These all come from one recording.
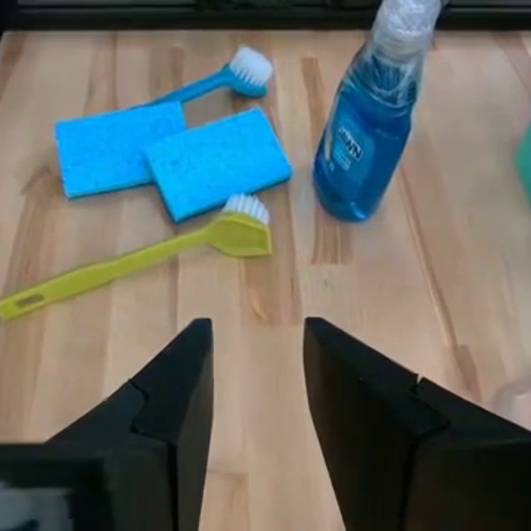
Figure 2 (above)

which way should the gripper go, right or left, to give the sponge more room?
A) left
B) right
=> B) right
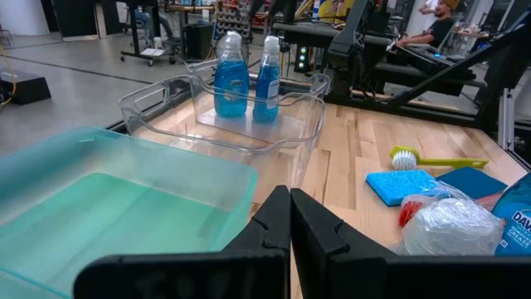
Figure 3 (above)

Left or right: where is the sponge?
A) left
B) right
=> B) right
